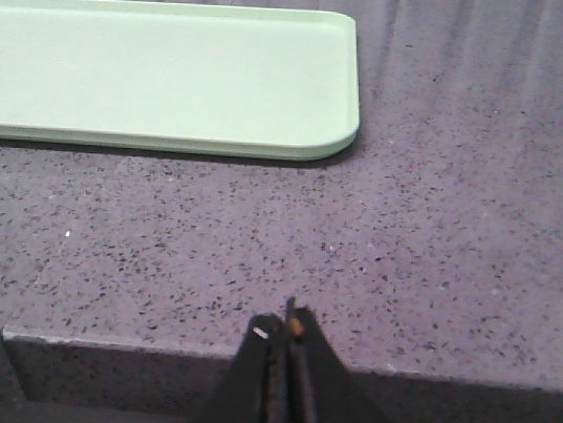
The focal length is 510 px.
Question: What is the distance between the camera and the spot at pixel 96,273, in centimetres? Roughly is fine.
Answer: About 20 cm

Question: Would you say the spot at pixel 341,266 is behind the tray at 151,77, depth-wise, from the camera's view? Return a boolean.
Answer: False

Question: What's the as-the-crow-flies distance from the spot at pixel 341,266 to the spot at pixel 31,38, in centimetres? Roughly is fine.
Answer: About 36 cm

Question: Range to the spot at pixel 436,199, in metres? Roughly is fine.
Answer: About 0.25 m

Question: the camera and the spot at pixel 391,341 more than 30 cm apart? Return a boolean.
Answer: False

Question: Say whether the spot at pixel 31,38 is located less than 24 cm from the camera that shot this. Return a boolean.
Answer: False

